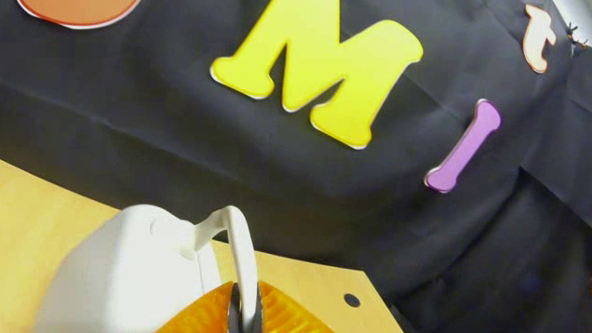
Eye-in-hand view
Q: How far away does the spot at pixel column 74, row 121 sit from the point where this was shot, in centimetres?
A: I'd estimate 39.1 centimetres.
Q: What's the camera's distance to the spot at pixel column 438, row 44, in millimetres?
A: Its depth is about 538 millimetres.
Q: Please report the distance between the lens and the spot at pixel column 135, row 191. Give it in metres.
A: I'd estimate 0.489 metres.
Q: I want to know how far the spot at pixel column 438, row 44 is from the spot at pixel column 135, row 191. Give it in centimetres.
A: My estimate is 71.0 centimetres.
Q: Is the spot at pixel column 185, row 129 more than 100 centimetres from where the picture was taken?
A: no
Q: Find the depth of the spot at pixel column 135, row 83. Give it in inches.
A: About 15.9 inches.
